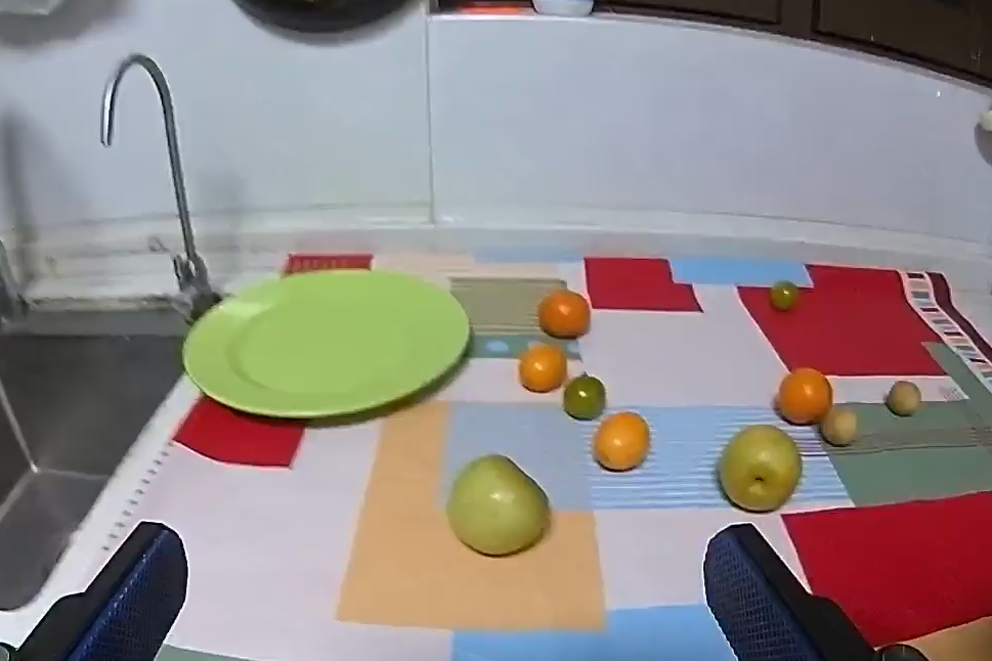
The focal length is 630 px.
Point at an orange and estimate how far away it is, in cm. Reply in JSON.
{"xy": [808, 395], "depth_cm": 37.1}
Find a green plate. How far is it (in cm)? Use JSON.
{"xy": [336, 340], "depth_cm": 49.1}
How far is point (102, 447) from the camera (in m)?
0.418
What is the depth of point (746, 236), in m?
0.583
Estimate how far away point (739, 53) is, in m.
0.504
